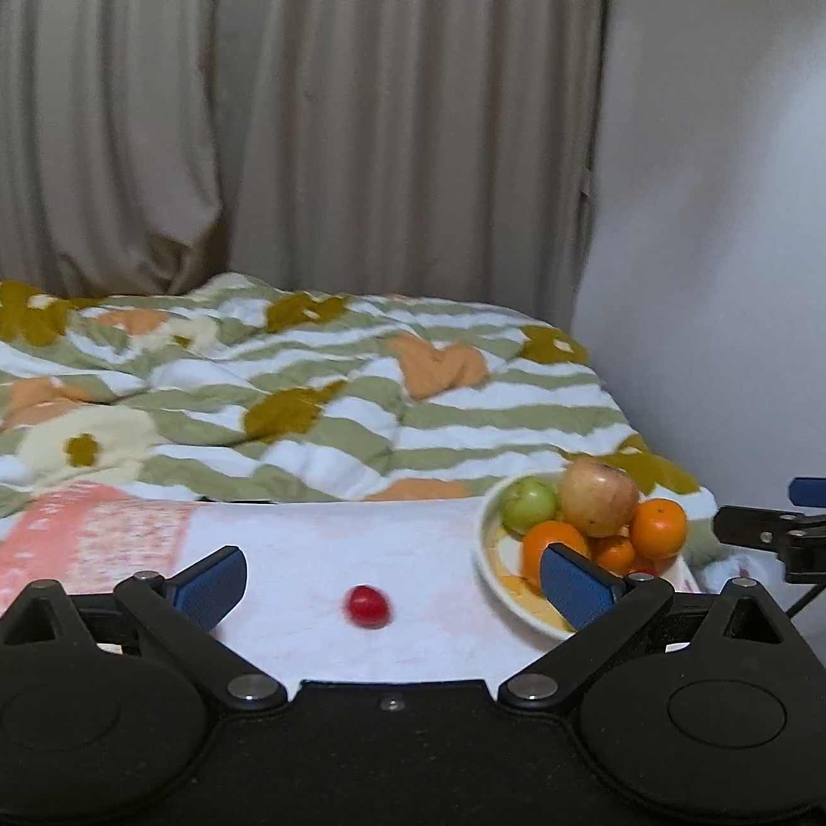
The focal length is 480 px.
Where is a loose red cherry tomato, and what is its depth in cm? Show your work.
Pixel: (368, 605)
Edges: (343, 607), (391, 607)
Size in pixels = 391 - 343 = 48 px
Real size: about 3.6 cm
Depth = focal length * real size / size in pixels = 480 * 3.6 / 48 = 36.0 cm
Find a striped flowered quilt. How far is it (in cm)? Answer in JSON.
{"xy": [280, 393], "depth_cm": 89.1}
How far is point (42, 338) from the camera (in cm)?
85.5
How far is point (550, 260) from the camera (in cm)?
139.8
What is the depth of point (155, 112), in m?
0.921
